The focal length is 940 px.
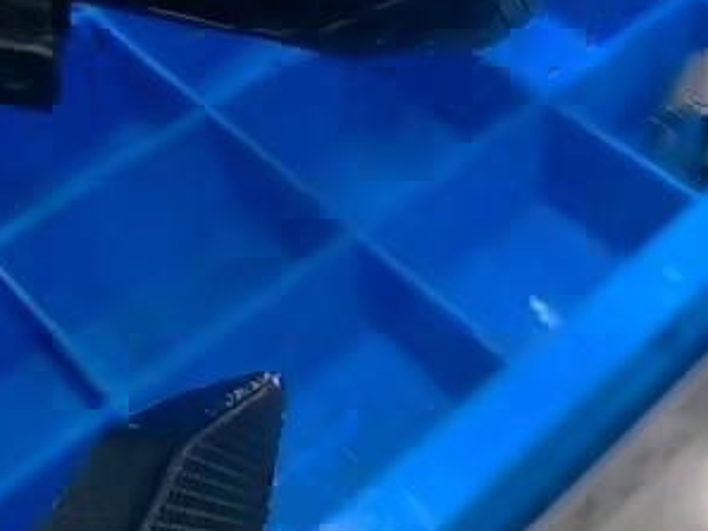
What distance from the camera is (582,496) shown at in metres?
0.190

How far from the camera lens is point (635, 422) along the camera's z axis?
0.196 metres

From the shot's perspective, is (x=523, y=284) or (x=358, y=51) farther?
(x=523, y=284)

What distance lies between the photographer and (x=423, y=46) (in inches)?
7.40

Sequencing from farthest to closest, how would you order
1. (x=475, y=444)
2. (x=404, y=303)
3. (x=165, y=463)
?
(x=404, y=303) > (x=475, y=444) > (x=165, y=463)

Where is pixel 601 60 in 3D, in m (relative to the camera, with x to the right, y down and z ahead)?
(0.063, -0.053, 0.237)

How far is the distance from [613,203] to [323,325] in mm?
78

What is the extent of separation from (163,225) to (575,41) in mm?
132

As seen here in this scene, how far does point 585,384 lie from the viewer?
166mm

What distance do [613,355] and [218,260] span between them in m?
0.114

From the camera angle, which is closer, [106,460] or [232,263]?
[106,460]

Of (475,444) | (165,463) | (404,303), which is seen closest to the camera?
(165,463)

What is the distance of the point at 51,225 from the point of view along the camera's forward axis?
0.721 ft

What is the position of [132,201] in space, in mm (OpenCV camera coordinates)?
(-51, -15, 231)

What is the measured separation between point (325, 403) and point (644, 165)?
94 millimetres

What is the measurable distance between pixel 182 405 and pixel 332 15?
103 millimetres

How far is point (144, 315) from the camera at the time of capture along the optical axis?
0.786 feet

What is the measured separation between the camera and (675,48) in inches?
9.84

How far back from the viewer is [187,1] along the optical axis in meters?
0.164

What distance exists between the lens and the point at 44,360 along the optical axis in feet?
0.769

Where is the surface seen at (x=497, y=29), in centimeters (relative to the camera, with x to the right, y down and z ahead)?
(2.9, -4.8, 19.0)
